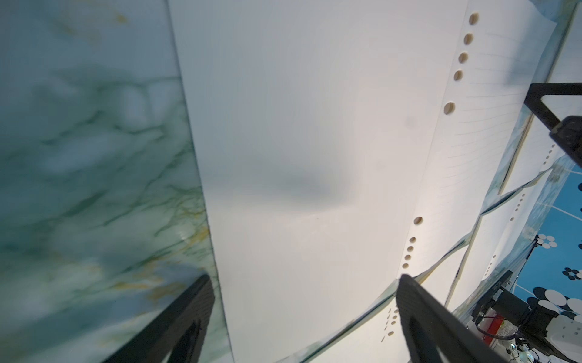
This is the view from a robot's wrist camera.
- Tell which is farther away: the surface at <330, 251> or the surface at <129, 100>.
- That would be the surface at <330, 251>.
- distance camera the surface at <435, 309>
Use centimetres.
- I'd say 7.1 centimetres.
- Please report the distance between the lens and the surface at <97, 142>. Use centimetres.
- Around 6.1 centimetres.
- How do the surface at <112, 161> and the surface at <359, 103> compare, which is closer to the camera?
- The surface at <112, 161> is nearer.
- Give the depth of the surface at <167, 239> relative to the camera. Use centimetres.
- That's 8.1 centimetres.
